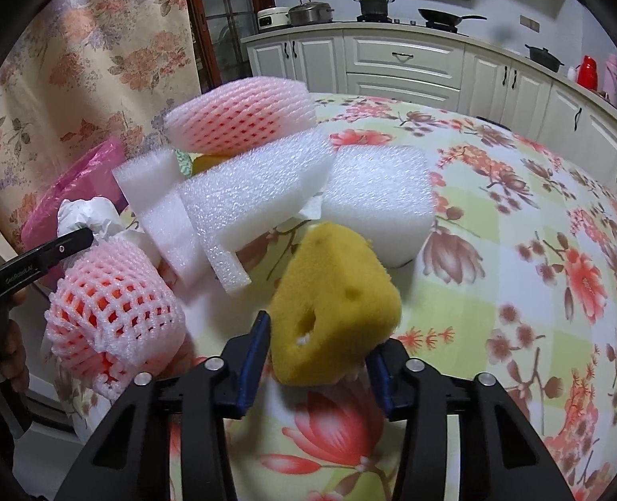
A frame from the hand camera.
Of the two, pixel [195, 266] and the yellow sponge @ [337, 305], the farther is pixel [195, 266].
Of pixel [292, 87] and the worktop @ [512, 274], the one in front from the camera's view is the worktop @ [512, 274].
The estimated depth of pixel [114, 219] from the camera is 17.4 cm.
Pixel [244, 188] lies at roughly 11.4 cm from the camera.
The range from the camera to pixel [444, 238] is 16.0 cm.
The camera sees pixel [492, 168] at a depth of 21.2 cm.
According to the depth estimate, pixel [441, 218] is 17.3 cm from the camera.
